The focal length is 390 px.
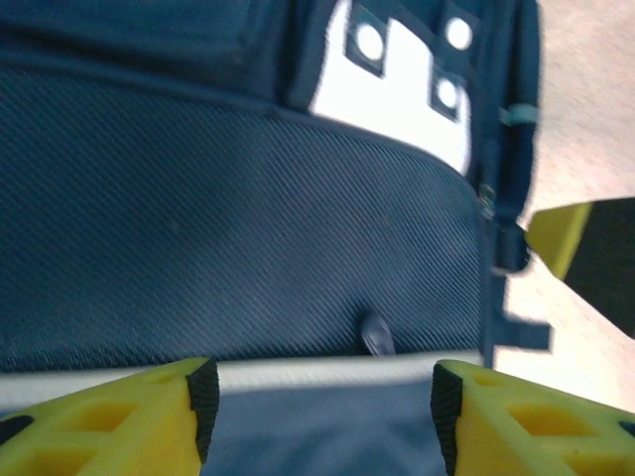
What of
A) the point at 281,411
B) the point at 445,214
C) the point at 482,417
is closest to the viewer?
the point at 482,417

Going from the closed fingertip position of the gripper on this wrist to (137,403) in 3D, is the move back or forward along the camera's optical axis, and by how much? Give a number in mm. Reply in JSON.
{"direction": "back", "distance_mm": 23}

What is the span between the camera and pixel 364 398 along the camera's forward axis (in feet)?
0.576

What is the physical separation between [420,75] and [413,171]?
0.050 meters

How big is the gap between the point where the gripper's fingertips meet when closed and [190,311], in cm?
6.2

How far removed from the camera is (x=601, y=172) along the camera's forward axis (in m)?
0.401

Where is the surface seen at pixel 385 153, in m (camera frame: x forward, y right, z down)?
(0.181, 0.032, -0.040)

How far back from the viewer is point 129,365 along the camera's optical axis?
125mm

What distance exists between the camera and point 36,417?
0.064 m

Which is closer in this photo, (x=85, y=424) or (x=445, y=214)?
(x=85, y=424)

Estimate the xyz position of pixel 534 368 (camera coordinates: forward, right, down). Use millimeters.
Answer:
(334, 189, 114)

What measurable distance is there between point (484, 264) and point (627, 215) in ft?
0.239

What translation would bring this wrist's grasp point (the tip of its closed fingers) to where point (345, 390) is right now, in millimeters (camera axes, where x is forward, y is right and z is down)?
(75, 11, 32)

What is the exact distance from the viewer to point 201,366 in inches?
3.32

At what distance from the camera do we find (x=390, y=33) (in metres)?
0.185

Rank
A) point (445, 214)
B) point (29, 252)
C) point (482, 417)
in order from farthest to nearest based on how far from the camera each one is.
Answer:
point (445, 214) → point (29, 252) → point (482, 417)

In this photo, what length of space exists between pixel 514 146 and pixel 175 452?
24.9 centimetres

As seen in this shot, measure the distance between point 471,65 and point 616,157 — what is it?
0.305m

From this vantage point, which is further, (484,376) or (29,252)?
(29,252)

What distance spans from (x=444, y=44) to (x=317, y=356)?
0.176 m

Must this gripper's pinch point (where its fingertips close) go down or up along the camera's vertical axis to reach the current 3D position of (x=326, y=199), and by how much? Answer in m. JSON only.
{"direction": "up", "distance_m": 0.051}

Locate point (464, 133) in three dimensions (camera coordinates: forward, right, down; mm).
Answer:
(215, 82, -58)

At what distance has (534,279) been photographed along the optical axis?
0.342m

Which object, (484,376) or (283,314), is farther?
(283,314)

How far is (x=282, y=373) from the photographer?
0.151 metres

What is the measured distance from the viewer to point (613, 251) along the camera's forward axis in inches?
6.03

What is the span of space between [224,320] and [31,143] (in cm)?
8.3
